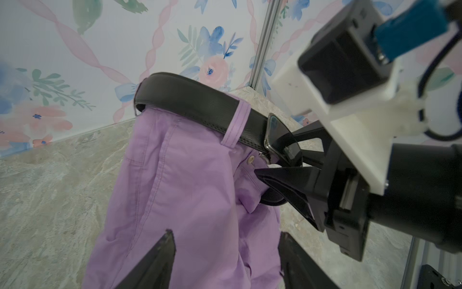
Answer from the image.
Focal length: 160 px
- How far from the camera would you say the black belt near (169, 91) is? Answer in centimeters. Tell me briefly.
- Around 14.7 cm.
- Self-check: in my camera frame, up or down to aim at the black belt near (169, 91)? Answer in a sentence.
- It's up.
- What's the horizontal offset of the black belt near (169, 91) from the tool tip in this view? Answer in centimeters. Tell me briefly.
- Around 5.3 cm to the left.
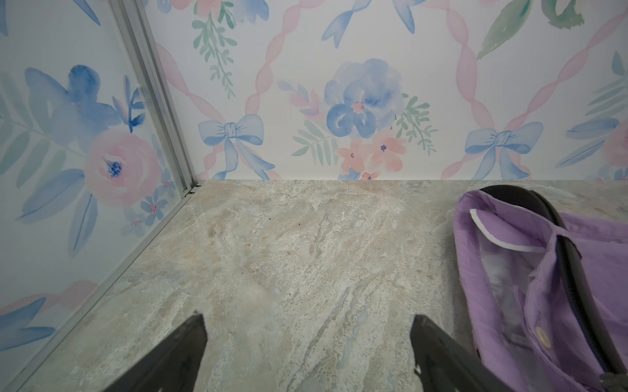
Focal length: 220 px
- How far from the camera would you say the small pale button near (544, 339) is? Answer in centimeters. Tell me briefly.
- Around 17.7 cm.
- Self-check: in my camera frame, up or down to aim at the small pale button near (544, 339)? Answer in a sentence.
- It's down.
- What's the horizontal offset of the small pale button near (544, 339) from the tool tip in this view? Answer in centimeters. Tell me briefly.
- Around 19.1 cm to the right.
